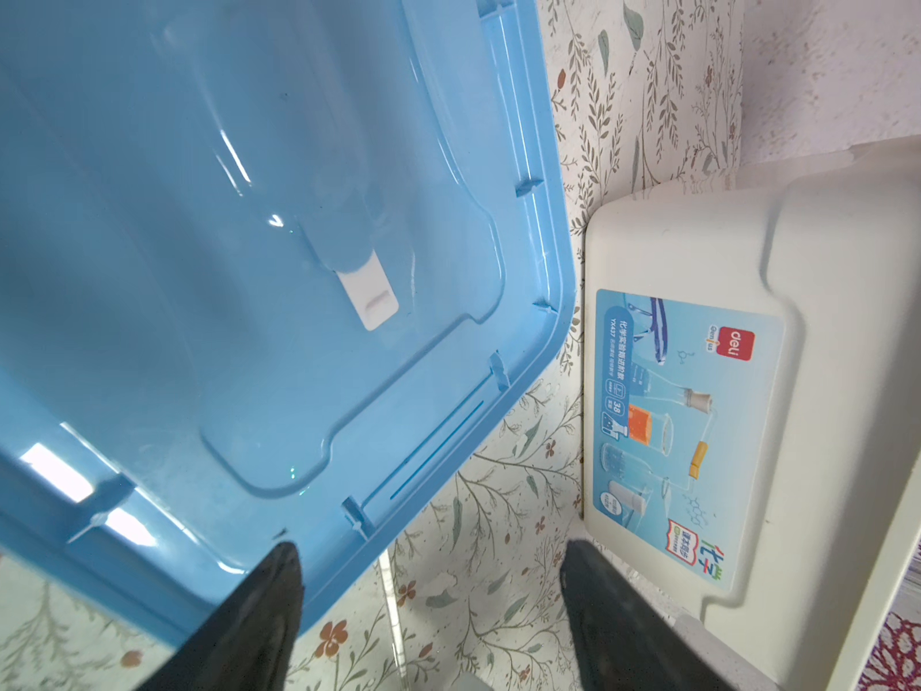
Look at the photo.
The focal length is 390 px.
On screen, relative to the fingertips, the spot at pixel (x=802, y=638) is lower.
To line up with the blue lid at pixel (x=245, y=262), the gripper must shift left.
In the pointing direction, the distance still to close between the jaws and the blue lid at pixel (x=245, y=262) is 66 millimeters.
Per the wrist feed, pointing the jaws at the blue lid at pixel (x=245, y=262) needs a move up.
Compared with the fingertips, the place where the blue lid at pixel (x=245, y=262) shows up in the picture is higher.
